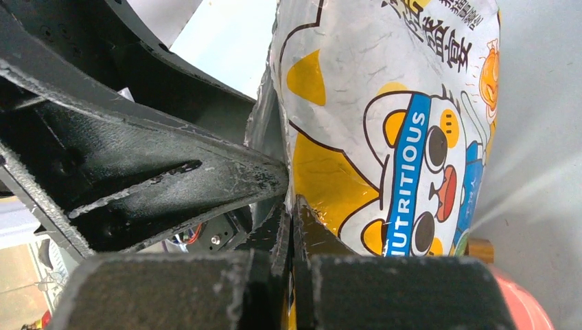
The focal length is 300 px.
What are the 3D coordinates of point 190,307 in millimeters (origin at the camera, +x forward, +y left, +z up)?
(31, 11, -15)

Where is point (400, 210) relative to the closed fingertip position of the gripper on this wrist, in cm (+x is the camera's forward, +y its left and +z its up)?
(0.2, -5.6, -0.6)

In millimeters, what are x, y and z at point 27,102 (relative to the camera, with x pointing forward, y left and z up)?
(91, 83, 20)

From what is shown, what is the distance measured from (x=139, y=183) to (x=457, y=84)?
18.7cm

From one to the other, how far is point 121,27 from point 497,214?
0.365 metres

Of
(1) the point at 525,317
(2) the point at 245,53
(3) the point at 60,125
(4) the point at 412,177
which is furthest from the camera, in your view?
(2) the point at 245,53

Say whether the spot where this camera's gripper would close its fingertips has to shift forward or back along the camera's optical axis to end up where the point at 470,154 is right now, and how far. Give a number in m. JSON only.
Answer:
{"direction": "forward", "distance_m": 0.041}

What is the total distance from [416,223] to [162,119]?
0.133 meters

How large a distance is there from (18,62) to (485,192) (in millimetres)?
374

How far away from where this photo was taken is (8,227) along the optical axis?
0.326 metres

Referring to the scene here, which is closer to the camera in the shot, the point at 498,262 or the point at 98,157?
the point at 98,157

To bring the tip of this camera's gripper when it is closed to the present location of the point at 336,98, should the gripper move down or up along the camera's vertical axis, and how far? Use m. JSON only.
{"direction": "up", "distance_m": 0.048}

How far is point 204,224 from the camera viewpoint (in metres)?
0.483

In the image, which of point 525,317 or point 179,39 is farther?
point 179,39

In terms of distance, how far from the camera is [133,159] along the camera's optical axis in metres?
0.108

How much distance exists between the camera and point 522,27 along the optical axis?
306 mm

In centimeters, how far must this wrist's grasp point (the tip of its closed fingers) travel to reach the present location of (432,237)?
8.6

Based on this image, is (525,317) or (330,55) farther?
(525,317)

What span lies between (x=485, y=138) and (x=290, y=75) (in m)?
0.162

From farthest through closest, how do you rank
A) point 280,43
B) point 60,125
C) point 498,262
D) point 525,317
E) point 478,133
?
point 498,262 → point 525,317 → point 478,133 → point 280,43 → point 60,125

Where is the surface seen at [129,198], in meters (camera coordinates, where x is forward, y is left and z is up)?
(0.116, 0.065, -0.013)

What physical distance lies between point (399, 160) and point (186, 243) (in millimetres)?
444

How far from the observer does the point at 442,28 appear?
0.177m

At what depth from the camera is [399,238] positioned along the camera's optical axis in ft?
0.501

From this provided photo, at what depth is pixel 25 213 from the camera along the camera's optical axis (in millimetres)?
334

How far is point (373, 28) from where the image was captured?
5.46 inches

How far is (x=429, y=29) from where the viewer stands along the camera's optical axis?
0.555 feet
